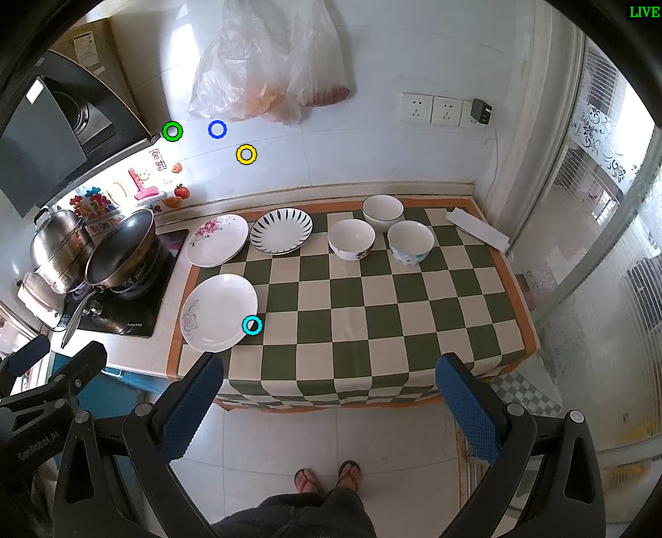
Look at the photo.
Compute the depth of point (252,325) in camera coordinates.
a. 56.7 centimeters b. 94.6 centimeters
a.
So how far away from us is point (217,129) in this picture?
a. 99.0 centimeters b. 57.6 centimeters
b.
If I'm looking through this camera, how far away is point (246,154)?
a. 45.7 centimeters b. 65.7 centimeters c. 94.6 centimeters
b.
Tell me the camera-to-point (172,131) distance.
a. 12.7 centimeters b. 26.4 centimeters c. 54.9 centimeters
c.
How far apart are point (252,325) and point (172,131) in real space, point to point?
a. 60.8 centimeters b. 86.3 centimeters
a.
